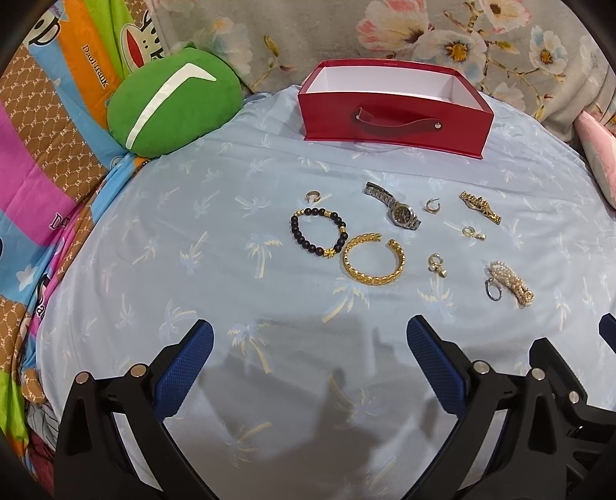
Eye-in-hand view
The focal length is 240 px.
[request] point (449,225) further from lens than point (258,335)
Answer yes or no.
[reply] Yes.
[request] Which is at a greater distance from the camera, point (404,374) or point (347,197)?
[reply] Point (347,197).
[request] which one closer to camera, point (233,174) or point (380,306)?
[reply] Point (380,306).
[request] Say how far point (233,174) is from point (404,374). A rough figure will do.
[reply] 0.35 metres.
[request] At what distance from the camera does point (295,337) appear? A rough figure will do.
[reply] 0.19 metres.
[request] Kindly provide the distance between point (449,225) and point (295,337). A rough figure will do.
[reply] 0.20 metres.
